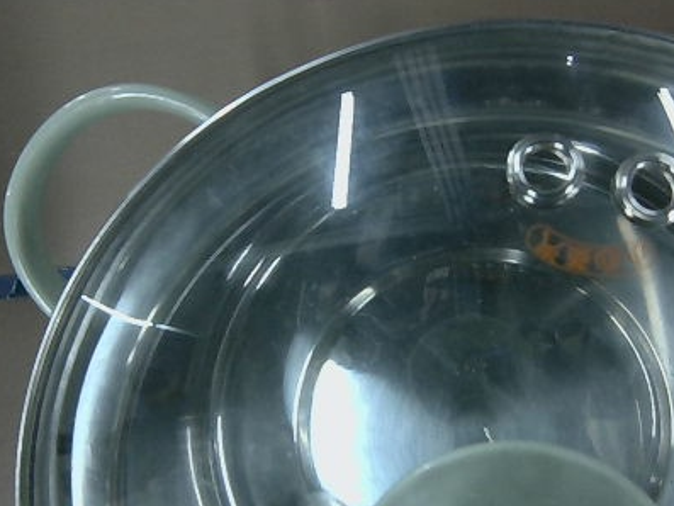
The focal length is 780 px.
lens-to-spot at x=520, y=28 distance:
17.7 cm
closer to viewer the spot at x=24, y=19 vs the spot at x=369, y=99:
the spot at x=369, y=99
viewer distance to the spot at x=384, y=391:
26.0 cm
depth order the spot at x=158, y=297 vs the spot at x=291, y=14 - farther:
the spot at x=291, y=14
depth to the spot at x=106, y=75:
32.7 cm
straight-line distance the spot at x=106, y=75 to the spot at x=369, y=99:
17.1 cm
